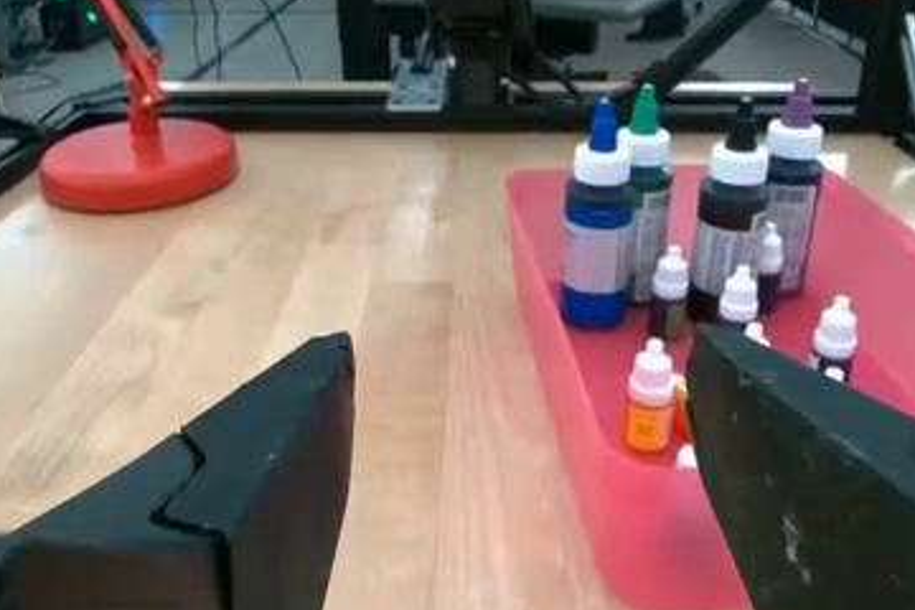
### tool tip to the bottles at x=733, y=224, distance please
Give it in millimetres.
341 millimeters

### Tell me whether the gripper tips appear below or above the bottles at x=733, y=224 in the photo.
below

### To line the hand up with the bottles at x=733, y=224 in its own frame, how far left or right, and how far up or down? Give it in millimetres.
right 139 millimeters, down 96 millimeters

